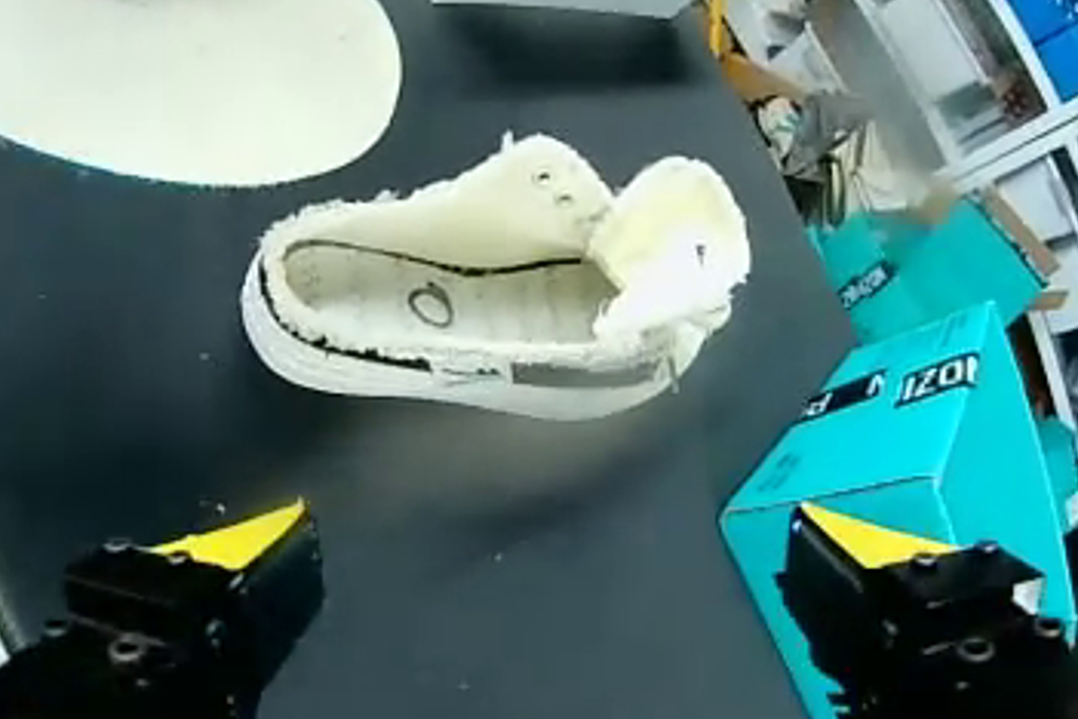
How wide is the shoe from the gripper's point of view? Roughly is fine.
12 centimeters
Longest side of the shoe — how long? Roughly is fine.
20 centimeters
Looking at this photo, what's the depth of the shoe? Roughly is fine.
35 centimeters
